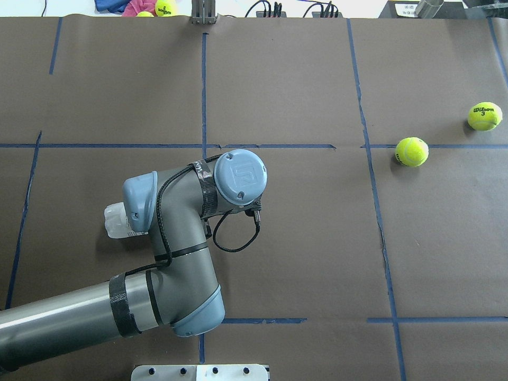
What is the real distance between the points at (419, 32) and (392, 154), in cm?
40.7
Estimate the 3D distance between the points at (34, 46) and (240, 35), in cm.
56.0
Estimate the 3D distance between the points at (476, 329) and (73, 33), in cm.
119.2
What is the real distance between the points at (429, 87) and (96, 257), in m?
0.937
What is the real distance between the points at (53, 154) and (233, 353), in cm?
61.0
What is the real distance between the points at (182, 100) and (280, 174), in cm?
31.2
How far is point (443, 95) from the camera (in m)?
0.953
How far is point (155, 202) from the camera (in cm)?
47.3
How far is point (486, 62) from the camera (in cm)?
98.8
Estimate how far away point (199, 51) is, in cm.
99.8
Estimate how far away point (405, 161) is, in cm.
86.0
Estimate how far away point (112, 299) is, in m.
0.464
